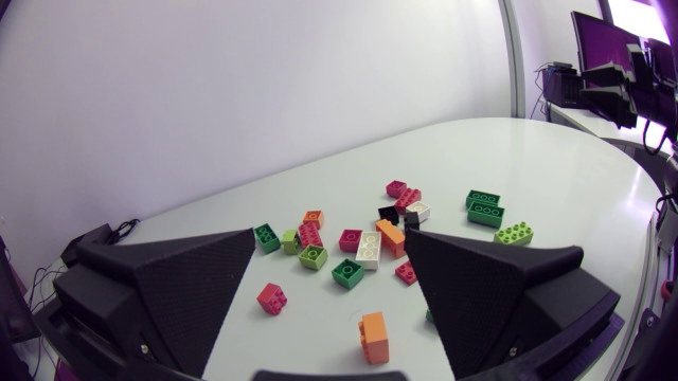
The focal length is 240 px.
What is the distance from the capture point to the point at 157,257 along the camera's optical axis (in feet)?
0.154

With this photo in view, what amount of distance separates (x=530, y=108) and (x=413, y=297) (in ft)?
4.375

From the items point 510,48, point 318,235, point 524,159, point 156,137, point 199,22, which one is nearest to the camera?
point 318,235

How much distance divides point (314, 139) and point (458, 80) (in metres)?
0.699

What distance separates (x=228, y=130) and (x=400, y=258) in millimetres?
598

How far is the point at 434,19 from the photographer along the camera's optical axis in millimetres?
776

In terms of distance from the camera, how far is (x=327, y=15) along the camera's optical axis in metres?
0.661

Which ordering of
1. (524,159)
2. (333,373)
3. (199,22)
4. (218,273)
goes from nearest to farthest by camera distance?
(218,273) < (333,373) < (524,159) < (199,22)

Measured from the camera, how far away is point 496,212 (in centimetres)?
32.2

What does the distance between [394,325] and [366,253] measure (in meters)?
0.119

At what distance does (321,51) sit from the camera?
2.288ft

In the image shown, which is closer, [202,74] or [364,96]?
[202,74]

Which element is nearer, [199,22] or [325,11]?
[199,22]

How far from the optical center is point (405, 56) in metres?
0.793

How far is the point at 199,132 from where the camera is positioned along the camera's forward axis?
65.0cm

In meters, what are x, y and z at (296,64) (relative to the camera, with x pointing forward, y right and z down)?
(0.685, -0.098, -0.335)

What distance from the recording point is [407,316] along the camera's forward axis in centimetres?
23.5

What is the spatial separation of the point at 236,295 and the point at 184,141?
525 mm

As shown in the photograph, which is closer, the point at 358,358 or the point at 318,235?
the point at 358,358

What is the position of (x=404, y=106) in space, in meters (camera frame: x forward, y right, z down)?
(0.856, 0.288, -0.251)

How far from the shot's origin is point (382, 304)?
0.859 ft

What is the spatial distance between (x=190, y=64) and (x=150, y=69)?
13.4 centimetres

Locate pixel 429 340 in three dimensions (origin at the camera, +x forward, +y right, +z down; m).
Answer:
(0.197, 0.110, 0.182)
